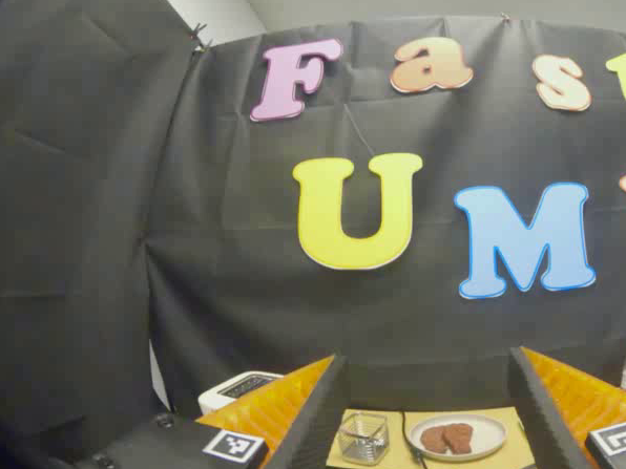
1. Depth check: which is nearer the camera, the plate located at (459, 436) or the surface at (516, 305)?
the plate located at (459, 436)
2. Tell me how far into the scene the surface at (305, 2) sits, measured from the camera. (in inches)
88.6 inches
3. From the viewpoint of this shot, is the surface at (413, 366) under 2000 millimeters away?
yep
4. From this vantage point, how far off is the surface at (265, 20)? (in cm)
253.0 centimeters
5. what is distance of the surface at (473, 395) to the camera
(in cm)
72.7 centimeters
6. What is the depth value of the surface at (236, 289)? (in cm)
94.0 centimeters
